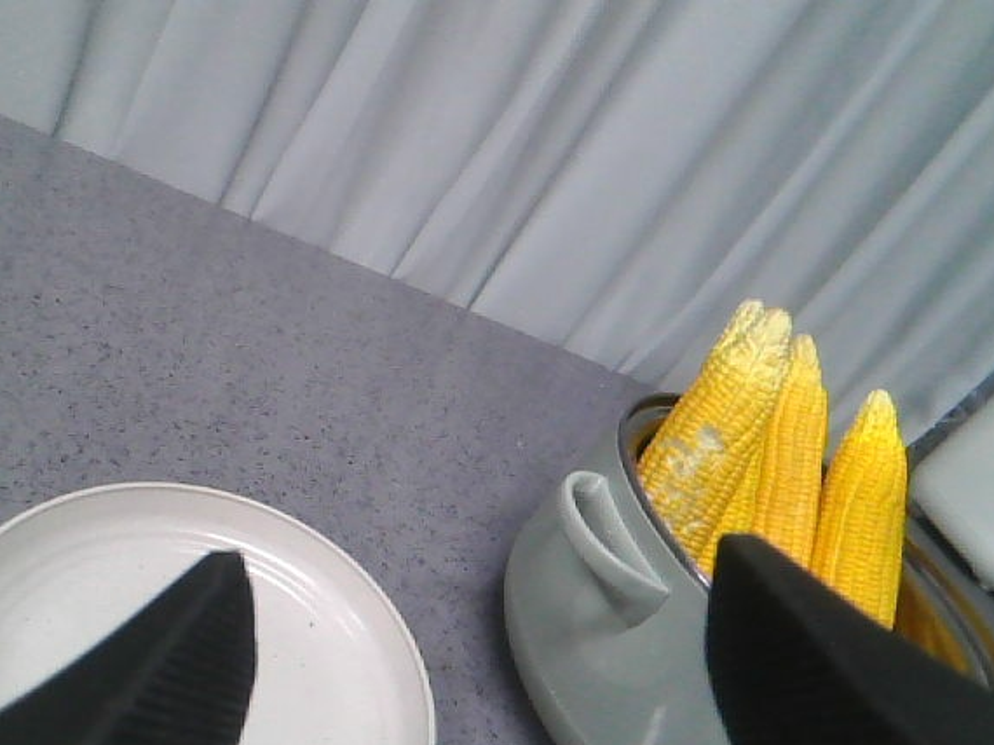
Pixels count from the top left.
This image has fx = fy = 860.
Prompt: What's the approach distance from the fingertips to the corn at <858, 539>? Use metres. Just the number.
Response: 0.317

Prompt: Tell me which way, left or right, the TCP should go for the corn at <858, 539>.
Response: right

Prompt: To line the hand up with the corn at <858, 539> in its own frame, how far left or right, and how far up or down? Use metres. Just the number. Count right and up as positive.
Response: 0.217, -0.191

